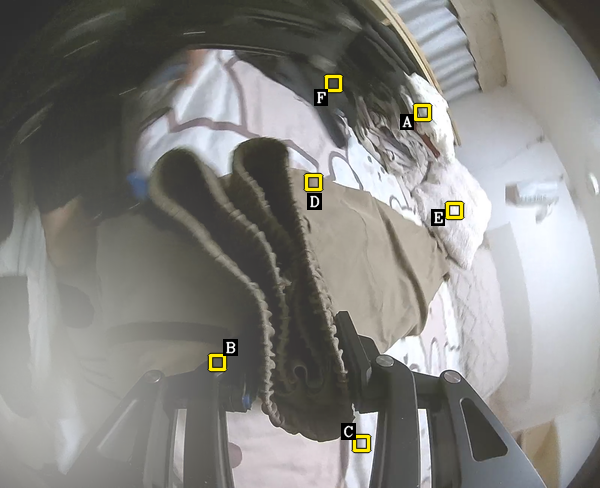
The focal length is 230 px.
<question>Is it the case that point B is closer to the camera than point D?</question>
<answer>Yep</answer>
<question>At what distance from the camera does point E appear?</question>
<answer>Approximately 68.1 centimetres.</answer>
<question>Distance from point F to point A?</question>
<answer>27.1 centimetres or so.</answer>
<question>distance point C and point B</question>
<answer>Estimated: 25.4 centimetres.</answer>
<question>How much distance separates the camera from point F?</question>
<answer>Maybe 30.9 centimetres.</answer>
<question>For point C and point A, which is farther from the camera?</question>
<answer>Point A is further away.</answer>
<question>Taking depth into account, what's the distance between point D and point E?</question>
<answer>approx 67.8 centimetres</answer>
